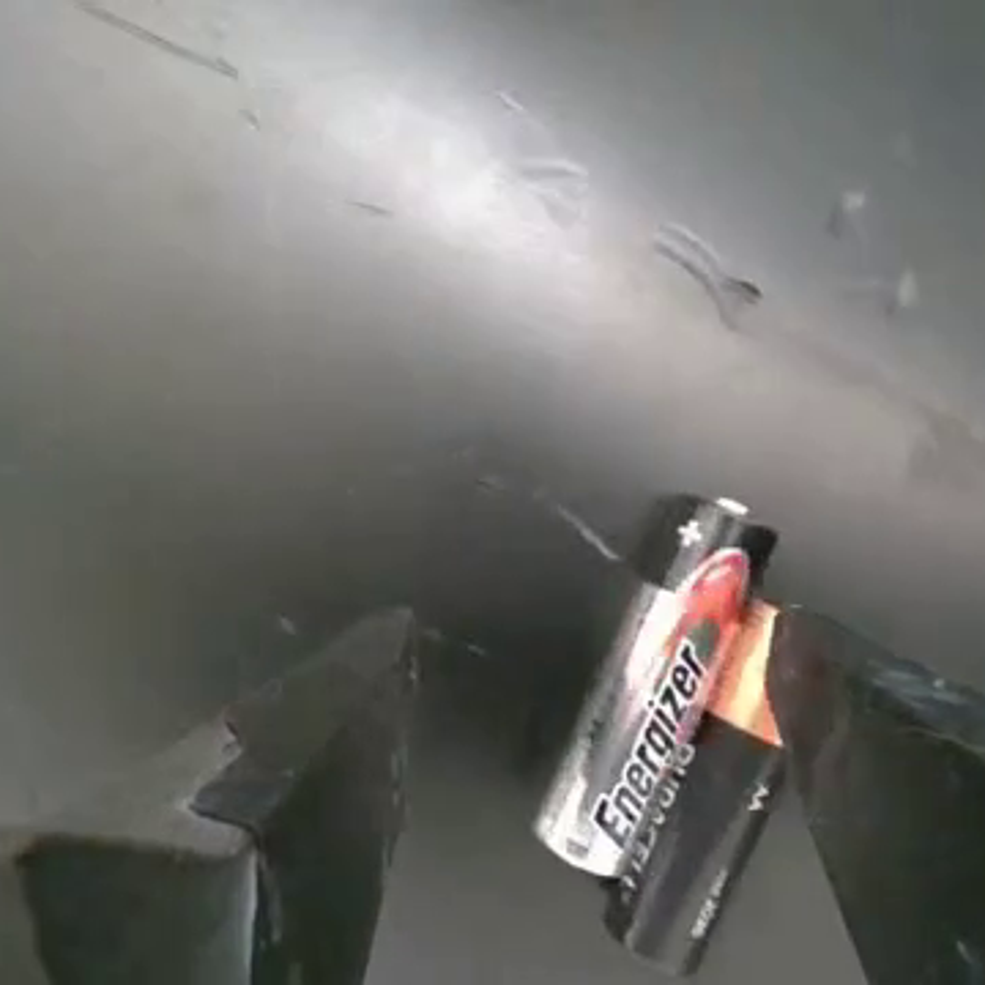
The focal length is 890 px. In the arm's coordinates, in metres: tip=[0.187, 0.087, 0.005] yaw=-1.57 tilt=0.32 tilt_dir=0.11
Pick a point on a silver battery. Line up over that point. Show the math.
Silver battery: pixel (671, 718)
Spot straight below the gripper: (588, 625)
Offset right in the image ≈ 0.010 m
Offset up in the image ≈ -0.010 m
Image right, in the arm's axes = (cos(yaw), sin(yaw)) = (cos(-1.57), sin(-1.57)) = (0.001, -1.000)
Image up, in the arm's axes = (-sin(yaw), cos(yaw)) = (1.000, 0.001)
Move = offset right × image right + offset up × image up = 0.010 × (0.001, -1.000) + (-0.010) × (1.000, 0.001) = (-0.010, -0.010) m
Goal = tip + move = (0.187, 0.087) + (-0.010, -0.010) = (0.177, 0.077) m
Distance to move = √((-0.010)² + (-0.010)²) = 0.014 m
Already lined up (within 0.02 m)? 0.014 < 0.02, so yes
